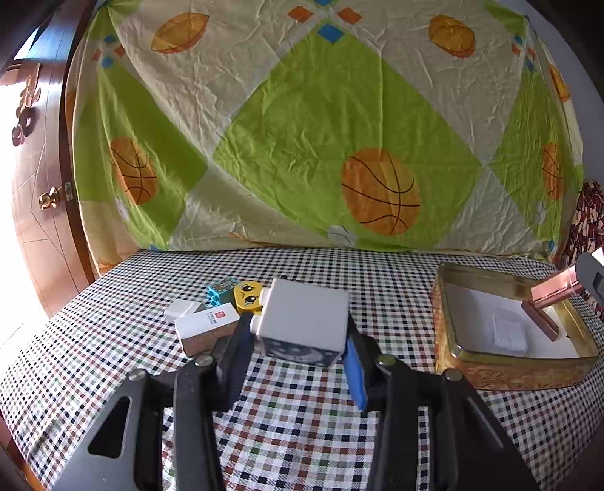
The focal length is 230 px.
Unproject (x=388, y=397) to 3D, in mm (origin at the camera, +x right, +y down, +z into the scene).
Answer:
(28, 42, 57)

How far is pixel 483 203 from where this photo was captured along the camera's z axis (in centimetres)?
35.9

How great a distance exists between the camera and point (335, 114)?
12.98 inches

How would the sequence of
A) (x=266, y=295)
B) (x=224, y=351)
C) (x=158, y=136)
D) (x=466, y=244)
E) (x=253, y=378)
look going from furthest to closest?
(x=466, y=244) → (x=158, y=136) → (x=253, y=378) → (x=266, y=295) → (x=224, y=351)

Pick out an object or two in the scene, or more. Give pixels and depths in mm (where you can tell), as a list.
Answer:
- grey studded toy block (306, 315): 101 mm
- small white block (181, 308): 277 mm
- brown ridged bar (540, 321)
- teal block (222, 288): 302 mm
- gold tin tray (506, 372)
- yellow face block (247, 296): 282 mm

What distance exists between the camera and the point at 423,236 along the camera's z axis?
1.346 ft

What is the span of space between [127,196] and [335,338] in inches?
21.58

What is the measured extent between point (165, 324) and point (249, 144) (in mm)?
319

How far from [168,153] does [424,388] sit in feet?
1.681

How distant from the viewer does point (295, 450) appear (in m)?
0.137

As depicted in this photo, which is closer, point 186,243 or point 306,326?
point 306,326

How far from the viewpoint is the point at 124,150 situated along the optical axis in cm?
36.7

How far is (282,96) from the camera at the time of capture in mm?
321

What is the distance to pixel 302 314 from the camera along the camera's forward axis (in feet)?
0.331

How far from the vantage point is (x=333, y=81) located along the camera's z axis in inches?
11.96

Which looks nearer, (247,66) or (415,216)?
(247,66)

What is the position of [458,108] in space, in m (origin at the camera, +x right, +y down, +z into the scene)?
(0.315, -0.289, 0.289)

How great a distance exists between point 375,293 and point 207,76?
18.93 inches
